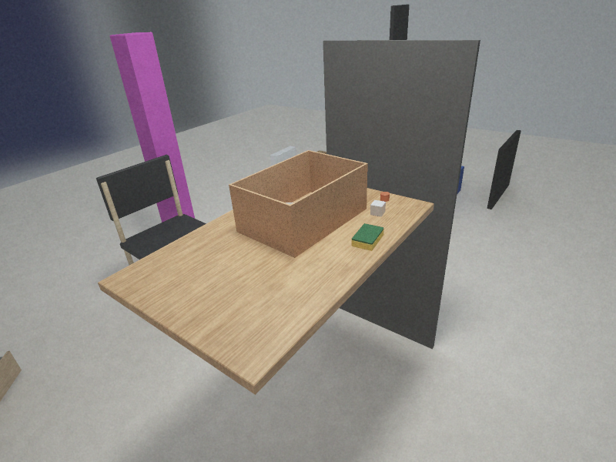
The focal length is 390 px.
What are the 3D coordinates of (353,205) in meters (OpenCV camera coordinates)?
(0.151, -0.086, 1.298)

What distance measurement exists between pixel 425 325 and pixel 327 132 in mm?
1064

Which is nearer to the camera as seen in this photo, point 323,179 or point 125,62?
point 323,179

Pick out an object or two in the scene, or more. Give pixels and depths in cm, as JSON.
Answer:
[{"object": "cube", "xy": [377, 208], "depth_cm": 130.8}, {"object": "sponge", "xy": [367, 236], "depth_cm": 115.9}]

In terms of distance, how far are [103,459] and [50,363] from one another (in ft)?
2.424

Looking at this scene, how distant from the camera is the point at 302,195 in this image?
4.884 ft

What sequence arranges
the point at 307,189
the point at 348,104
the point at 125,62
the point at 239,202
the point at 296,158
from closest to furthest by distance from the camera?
the point at 239,202 < the point at 296,158 < the point at 307,189 < the point at 348,104 < the point at 125,62

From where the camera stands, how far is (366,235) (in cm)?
116.7

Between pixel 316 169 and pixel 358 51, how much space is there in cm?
51.9

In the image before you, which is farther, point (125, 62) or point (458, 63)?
point (125, 62)

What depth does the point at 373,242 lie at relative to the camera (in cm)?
114.1

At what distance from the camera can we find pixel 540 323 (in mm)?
2106

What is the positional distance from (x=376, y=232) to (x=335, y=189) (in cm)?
18.3

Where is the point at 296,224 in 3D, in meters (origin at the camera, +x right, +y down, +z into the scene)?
(-0.031, -0.018, 1.094)

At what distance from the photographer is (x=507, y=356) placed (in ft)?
6.320

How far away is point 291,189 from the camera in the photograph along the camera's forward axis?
1426 mm

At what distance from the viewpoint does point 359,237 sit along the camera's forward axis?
3.799ft

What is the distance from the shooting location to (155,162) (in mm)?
2214
